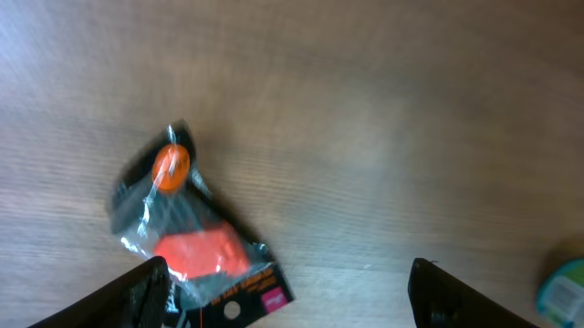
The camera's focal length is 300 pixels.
Q: Distance of the surface at x=293, y=208 relative to the surface at x=202, y=192, in millimetres?
A: Around 58 millimetres.
Q: the depth at the surface at x=163, y=117, in millimetres?
A: Around 157 millimetres.
Q: Give the depth of the surface at x=83, y=139 relative to the camera. In millimetres, please.
A: Around 151 millimetres.
